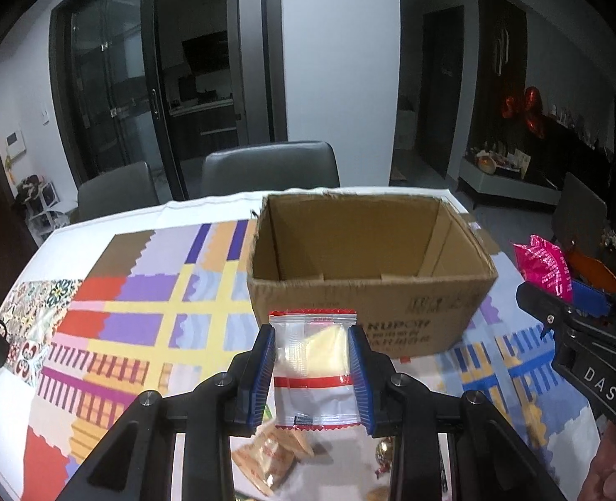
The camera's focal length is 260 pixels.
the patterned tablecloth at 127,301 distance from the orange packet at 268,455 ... 36.6 centimetres.
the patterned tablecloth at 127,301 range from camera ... 37.5 centimetres.
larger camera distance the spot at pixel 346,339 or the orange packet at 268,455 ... The orange packet at 268,455.
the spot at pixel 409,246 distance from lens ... 35.0 centimetres.
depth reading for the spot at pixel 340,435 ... 22.1 centimetres.
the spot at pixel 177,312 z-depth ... 35.8 centimetres.
